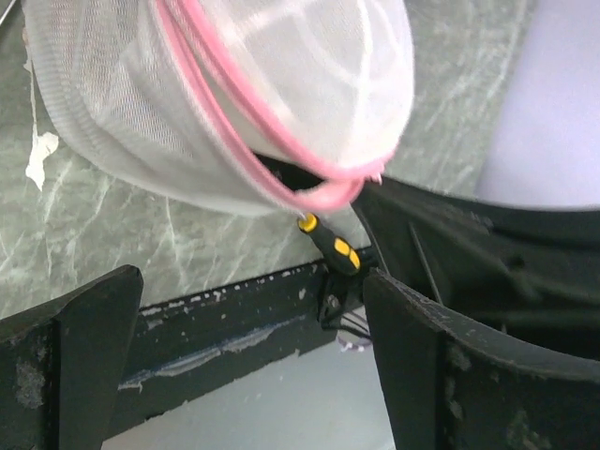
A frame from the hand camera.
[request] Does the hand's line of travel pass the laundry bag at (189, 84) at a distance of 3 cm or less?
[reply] No.
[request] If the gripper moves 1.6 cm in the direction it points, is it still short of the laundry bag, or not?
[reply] Yes.
